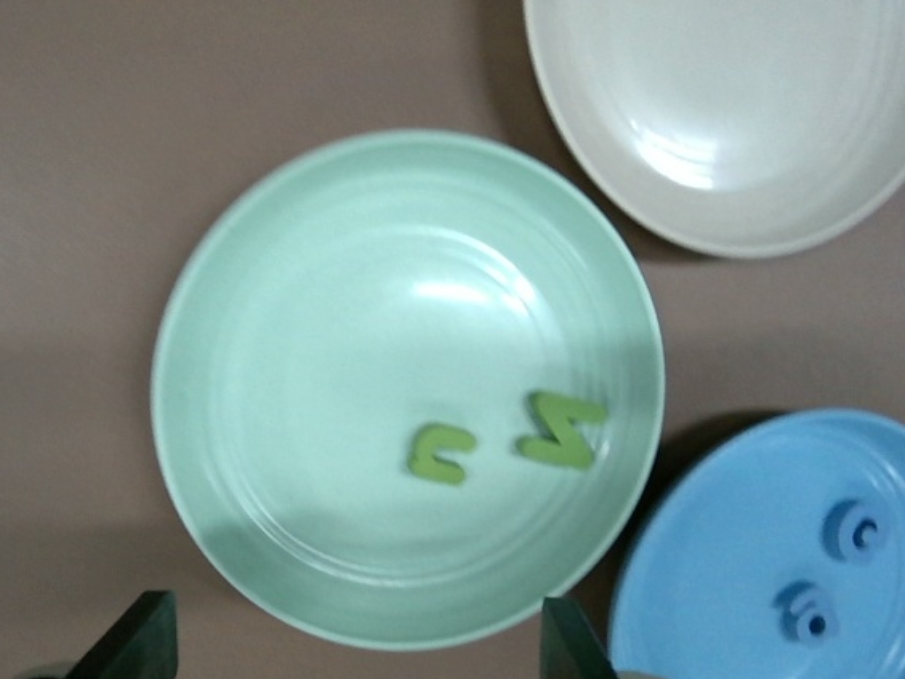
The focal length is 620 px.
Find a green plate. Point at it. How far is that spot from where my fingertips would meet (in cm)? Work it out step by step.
Where the fingertips would meet: pixel (360, 625), depth ≈ 16.4 cm
Green plate: pixel (410, 281), depth ≈ 24.5 cm
Forward = object depth − fingertip depth = 24.5 − 16.4 = 8.1 cm
Right of the fingertips ≈ 1.5 cm
Down from the fingertips ≈ -10.6 cm
Straight-line distance = √(forward² + right² + down²) = √(8.1² + 1.5² + (-10.6)²) = 13.4 cm
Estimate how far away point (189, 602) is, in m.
0.25
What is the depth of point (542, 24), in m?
0.23
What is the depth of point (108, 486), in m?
0.24
